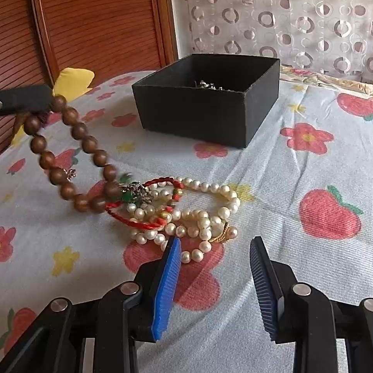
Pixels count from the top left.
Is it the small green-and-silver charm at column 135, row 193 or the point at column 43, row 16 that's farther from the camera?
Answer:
the point at column 43, row 16
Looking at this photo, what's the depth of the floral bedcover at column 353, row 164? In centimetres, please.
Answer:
17.7 centimetres
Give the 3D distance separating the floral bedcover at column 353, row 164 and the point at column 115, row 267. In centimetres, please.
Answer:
21.3 centimetres
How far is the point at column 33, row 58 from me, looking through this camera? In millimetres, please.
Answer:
675 millimetres
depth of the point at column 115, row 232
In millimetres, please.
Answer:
170 millimetres
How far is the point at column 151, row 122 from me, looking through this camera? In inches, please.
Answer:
10.1 inches
